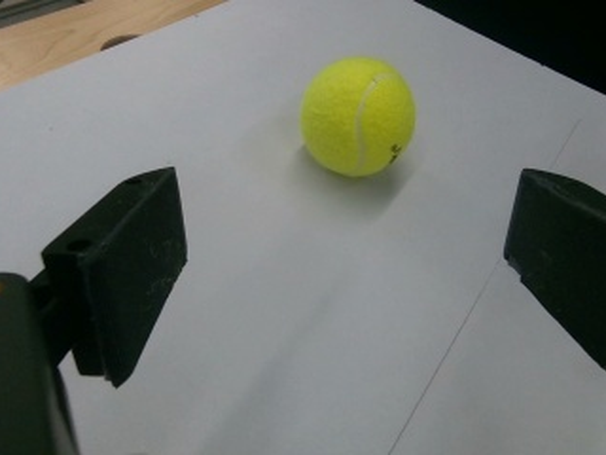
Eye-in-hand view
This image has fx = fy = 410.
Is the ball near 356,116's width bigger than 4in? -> No.
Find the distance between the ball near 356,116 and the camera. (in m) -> Close to 0.211m.
